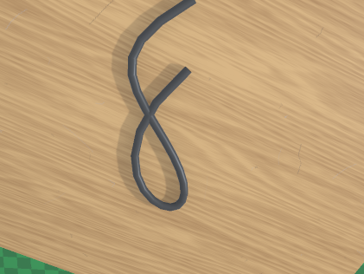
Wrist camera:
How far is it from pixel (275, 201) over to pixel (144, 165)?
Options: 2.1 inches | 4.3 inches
4.3 inches
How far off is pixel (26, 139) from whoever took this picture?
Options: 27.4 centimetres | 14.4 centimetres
27.4 centimetres
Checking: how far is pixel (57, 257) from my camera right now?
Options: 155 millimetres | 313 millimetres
313 millimetres
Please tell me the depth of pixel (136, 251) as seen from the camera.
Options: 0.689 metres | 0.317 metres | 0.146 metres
0.317 metres
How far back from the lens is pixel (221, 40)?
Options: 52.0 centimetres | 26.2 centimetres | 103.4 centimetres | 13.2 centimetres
26.2 centimetres
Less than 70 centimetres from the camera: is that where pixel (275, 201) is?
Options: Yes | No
Yes
